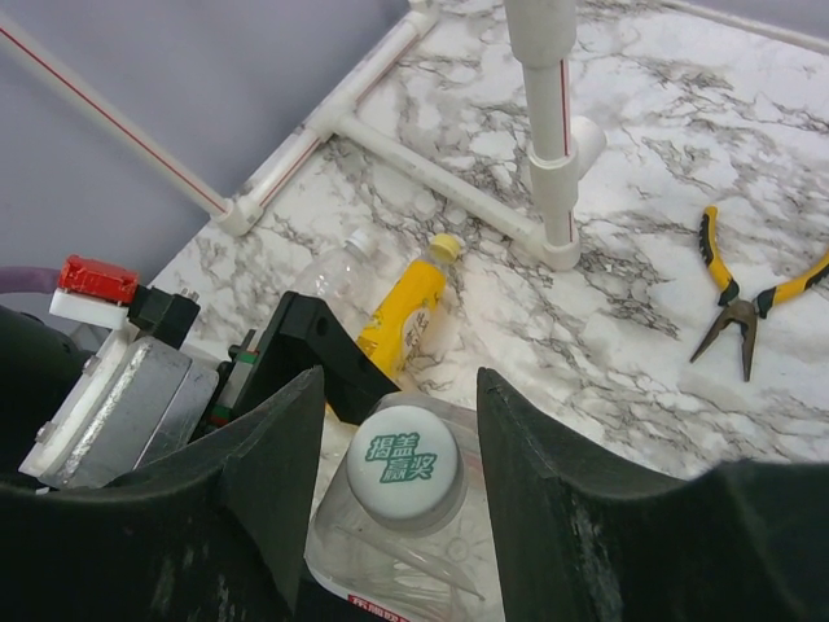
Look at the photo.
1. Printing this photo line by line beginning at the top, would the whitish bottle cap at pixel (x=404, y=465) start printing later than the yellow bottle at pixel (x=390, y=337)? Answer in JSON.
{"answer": "yes"}
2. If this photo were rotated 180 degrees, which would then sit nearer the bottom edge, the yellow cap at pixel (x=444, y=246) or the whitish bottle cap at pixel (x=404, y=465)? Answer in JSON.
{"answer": "the yellow cap"}
